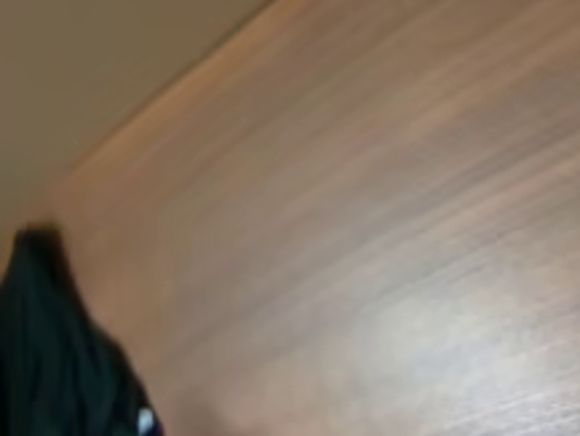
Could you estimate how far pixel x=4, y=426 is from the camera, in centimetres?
Approx. 98.4 centimetres

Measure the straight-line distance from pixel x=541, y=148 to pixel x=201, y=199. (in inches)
Approx. 13.5 inches

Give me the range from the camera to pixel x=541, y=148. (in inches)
Approx. 20.7 inches

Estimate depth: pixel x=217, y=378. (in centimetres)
Approx. 73.9 centimetres

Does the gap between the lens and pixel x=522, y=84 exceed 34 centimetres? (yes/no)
Yes

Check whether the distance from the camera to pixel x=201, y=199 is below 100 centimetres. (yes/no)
Yes

